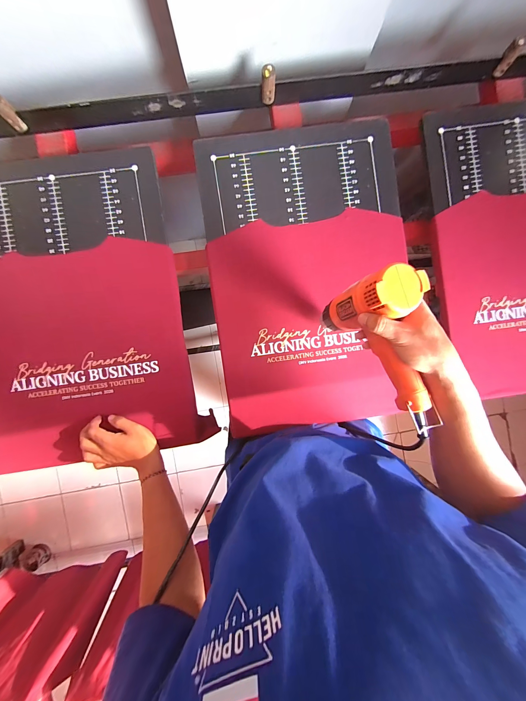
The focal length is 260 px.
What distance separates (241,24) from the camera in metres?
0.488

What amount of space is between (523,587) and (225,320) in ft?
1.582

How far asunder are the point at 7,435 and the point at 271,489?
0.613m

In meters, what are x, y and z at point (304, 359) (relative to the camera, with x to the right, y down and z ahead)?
(0.085, 0.019, 0.535)

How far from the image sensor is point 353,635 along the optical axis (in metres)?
0.180

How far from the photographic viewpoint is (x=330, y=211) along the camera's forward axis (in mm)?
532

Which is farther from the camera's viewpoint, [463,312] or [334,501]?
[463,312]

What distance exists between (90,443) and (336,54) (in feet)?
2.963

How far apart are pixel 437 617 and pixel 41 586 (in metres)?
1.307

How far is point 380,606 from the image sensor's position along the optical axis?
19.3cm

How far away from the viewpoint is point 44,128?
0.511 m

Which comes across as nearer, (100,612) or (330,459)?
(330,459)

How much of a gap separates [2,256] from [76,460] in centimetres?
43.2

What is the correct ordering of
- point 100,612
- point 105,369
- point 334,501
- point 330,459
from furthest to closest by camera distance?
point 100,612
point 105,369
point 330,459
point 334,501

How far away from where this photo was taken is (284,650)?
0.589 feet

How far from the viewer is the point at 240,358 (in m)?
0.529

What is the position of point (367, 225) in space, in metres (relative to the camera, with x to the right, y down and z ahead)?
(0.209, -0.251, 0.525)

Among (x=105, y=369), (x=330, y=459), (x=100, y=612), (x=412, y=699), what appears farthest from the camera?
(x=100, y=612)

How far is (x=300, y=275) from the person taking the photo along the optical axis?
53.0 cm

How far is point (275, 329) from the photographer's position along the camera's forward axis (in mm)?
532

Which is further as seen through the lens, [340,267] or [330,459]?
[340,267]

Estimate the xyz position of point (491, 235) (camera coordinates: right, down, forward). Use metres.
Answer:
(0.478, -0.241, 0.549)

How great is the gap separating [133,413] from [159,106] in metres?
0.599
